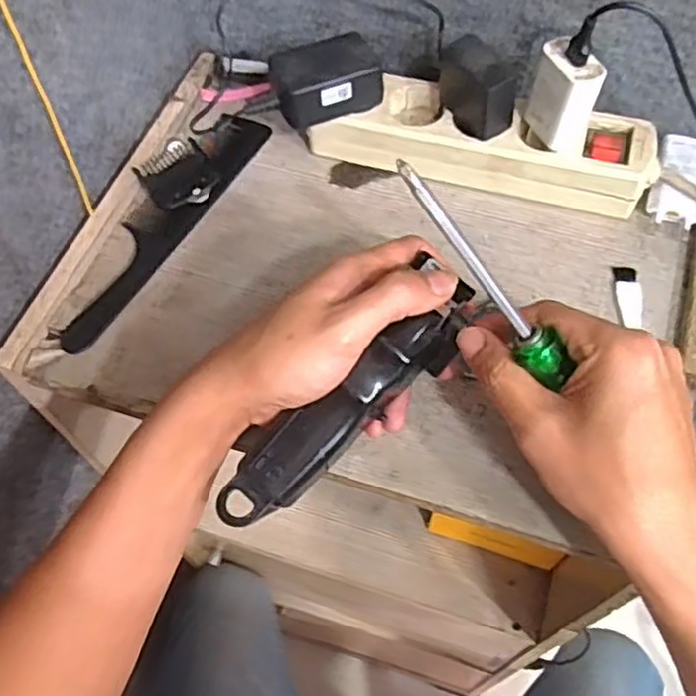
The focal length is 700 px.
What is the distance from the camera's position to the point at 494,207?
471 mm

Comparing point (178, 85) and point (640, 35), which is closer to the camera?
point (640, 35)

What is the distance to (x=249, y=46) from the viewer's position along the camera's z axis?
54.0 centimetres

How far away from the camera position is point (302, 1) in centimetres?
49.7

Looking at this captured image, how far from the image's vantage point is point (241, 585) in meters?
0.790

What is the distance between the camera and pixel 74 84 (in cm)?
44.0

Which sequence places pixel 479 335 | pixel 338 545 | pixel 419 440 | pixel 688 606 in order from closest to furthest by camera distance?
pixel 688 606, pixel 479 335, pixel 419 440, pixel 338 545

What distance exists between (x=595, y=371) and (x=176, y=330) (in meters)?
0.261

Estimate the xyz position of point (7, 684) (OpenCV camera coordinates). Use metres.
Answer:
(-0.162, 0.160, 0.329)

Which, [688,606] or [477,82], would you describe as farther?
[477,82]

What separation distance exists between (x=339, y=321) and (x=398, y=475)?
3.99 inches

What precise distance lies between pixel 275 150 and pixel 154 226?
0.344ft

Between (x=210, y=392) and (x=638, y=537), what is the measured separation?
0.682ft

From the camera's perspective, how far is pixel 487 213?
466 millimetres

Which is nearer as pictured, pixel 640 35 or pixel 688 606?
pixel 688 606

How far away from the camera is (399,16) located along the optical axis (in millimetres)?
480

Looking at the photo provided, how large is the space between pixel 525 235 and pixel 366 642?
868 mm

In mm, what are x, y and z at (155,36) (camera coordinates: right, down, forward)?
(-136, -220, 507)

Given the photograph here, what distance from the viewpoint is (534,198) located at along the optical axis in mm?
466

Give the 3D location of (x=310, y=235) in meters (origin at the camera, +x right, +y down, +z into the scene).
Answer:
(-0.025, -0.076, 0.476)

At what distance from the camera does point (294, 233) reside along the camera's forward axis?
18.74 inches

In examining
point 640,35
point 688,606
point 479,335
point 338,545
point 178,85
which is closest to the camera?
point 688,606

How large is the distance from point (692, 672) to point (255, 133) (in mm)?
436
